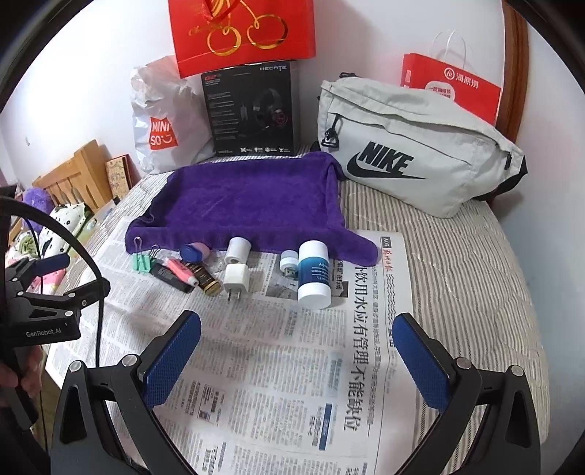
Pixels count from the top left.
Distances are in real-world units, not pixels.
The estimated distance from point (452, 137) to point (145, 90) is 575 millimeters.
distance from point (272, 411) to point (144, 147) is roughly 626 millimeters
Point (272, 411) is at a depth of 168 millimeters.
As far as I can tell, point (201, 401) is 171 millimeters from the camera.
